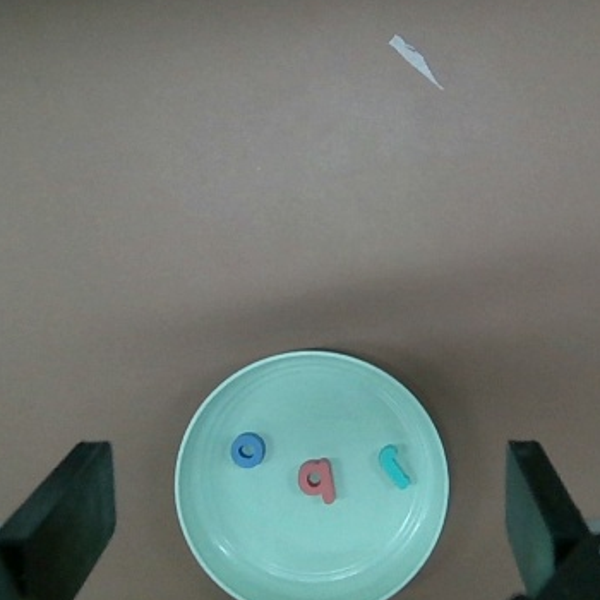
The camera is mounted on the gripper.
Operator: How far off are the gripper fingertips from the pale mint-green plate seen at 282,547?
Robot: 390 mm.
